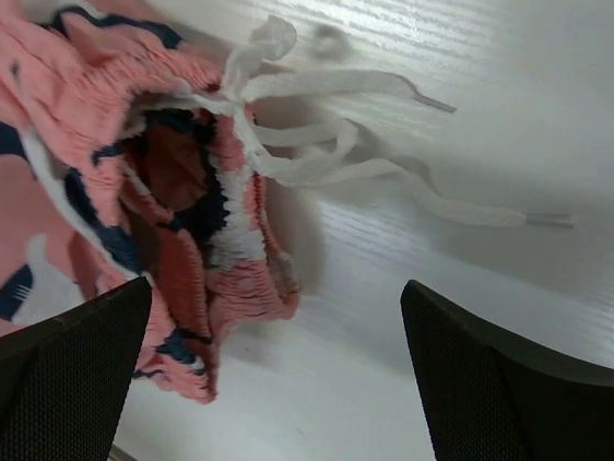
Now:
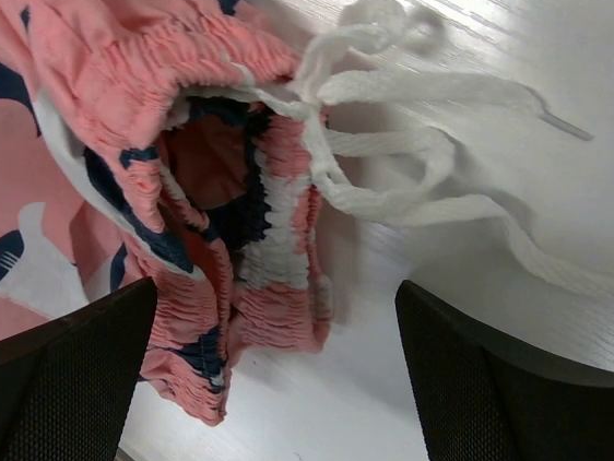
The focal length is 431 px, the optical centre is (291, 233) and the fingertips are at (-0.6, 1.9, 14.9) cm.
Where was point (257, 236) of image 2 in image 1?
[220, 225]
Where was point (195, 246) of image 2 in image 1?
[167, 240]
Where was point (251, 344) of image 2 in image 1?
[232, 320]
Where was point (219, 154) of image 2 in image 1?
[182, 165]
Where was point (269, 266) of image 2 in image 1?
[233, 247]
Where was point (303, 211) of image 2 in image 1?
[251, 194]
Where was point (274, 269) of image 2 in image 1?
[237, 249]
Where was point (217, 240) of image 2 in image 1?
[183, 230]
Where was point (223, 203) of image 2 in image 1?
[190, 205]
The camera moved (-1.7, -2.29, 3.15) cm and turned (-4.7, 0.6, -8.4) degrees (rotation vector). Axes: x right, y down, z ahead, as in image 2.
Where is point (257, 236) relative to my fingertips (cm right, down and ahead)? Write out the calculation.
Same point in image 1: (220, 225)
Lens distortion: small
Without the rotation = (220, 225) rotated by (4.7, -0.6, 8.4) degrees = (219, 179)
Disparity in y = 179 − 236 = -57 px
Pixels from centre = 179 − 233 = -54 px
Depth = (focal length × move down − pixels from centre × move ahead) ÷ disparity = (431 × (-2.29) − (-54) × 3.15) ÷ (-57) = (-986.99 − (-170.1)) ÷ (-57) = -816.89 ÷ (-57) = 14.3 cm
Right of the camera = (x − centre x) × depth ÷ focal length = (257 − 291) × 14.3 ÷ 431 = -1.1 cm
Down from the camera = (y − centre y) × depth ÷ focal length = (236 − 233) × 14.3 ÷ 431 = 0.1 cm
From the fingertips = (right, down, depth) − fingertips = (-1.1, 0.1, 14.3) − (-0.6, 1.9, 14.9) = (-0.5, -1.8, -0.6) cm
Is that point where the fingertips would close? maybe
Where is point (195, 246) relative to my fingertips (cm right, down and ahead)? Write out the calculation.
Same point in image 1: (167, 240)
Lens distortion: small
Without the rotation = (167, 240) rotated by (4.7, -0.6, 8.4) degrees = (165, 186)
Disparity in y = 186 − 246 = -60 px
Pixels from centre = 186 − 233 = -47 px
Depth = (focal length × move down − pixels from centre × move ahead) ÷ disparity = (431 × (-2.29) − (-47) × 3.15) ÷ (-60) = (-986.99 − (-148.05)) ÷ (-60) = -838.94 ÷ (-60) = 14.0 cm
Right of the camera = (x − centre x) × depth ÷ focal length = (195 − 291) × 14.0 ÷ 431 = -3.1 cm
Down from the camera = (y − centre y) × depth ÷ focal length = (246 − 233) × 14.0 ÷ 431 = 0.4 cm
From the fingertips = (right, down, depth) − fingertips = (-3.1, 0.4, 14.0) − (-0.6, 1.9, 14.9) = (-2.5, -1.5, -0.9) cm
Is that point where the fingertips would close? maybe
